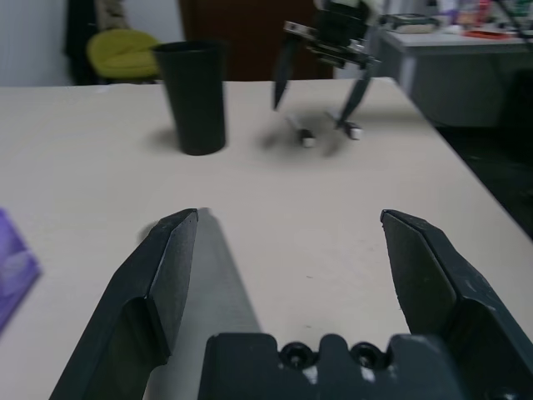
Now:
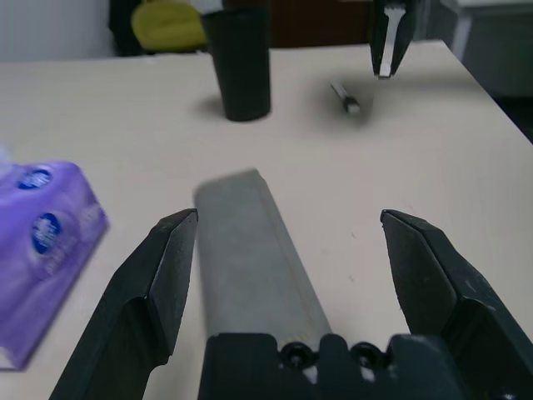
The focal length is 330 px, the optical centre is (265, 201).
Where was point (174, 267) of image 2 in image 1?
on the gripper
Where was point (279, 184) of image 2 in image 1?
[234, 221]
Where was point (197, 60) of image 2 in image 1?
[153, 90]
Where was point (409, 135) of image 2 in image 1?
[363, 168]
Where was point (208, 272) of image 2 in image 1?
hidden
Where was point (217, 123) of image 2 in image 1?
[171, 156]
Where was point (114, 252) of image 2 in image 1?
[45, 304]
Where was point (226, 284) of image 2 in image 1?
hidden
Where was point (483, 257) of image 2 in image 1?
hidden
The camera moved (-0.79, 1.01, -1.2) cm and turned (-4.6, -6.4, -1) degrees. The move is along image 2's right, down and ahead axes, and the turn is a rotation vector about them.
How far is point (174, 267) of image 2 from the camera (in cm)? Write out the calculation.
Same point in image 1: it moves with the camera, so can't triangulate
Depth ~ 9.9 cm
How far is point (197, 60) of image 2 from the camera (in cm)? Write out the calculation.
Same point in image 1: (153, 90)
Lens distortion: small
Without the rotation = (153, 90) rotated by (4.6, 6.4, 1) degrees = (192, 62)
Disparity in x = 192 - 197 = -5 px, too small to triangulate
Depth ~ 71.0 cm
